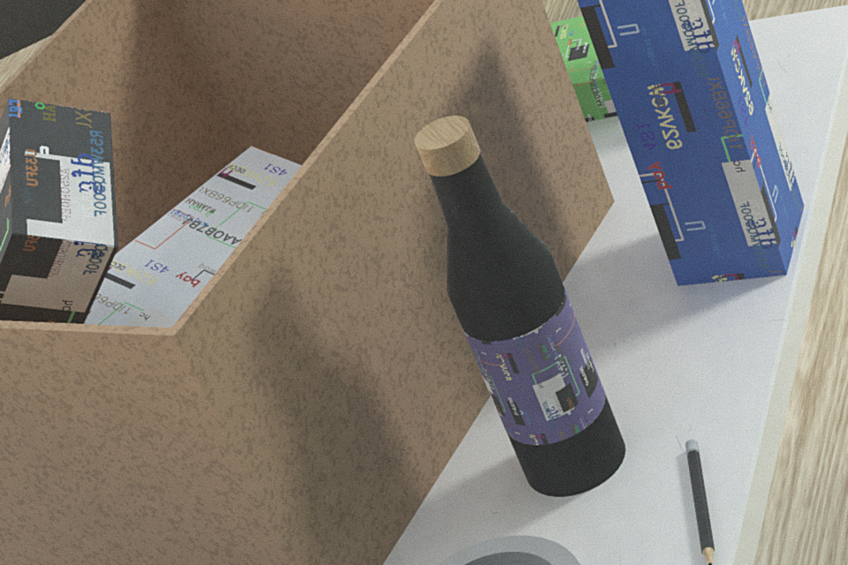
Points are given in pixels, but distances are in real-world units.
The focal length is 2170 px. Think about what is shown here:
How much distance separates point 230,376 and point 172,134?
44.4 cm

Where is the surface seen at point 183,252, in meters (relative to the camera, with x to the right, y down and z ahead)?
(-0.154, -0.019, 1.387)

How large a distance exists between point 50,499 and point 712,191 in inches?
16.78

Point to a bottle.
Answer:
(519,324)

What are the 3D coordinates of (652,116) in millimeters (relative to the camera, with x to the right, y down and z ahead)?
(133, -97, 1267)

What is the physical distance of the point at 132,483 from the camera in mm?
1177

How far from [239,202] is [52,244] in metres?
0.27

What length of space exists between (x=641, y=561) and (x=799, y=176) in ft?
1.13

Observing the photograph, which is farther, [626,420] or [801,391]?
[801,391]

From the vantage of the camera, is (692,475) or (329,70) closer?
(692,475)

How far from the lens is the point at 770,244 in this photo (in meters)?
1.30

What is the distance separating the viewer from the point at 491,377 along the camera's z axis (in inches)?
46.54

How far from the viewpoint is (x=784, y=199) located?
1.32 metres

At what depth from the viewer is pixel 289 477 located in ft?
3.78

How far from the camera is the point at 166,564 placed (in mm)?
1216

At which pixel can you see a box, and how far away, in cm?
(55, 211), 118.2 cm

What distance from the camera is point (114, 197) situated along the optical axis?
1203 millimetres

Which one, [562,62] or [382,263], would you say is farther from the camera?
[562,62]

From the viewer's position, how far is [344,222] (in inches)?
46.80
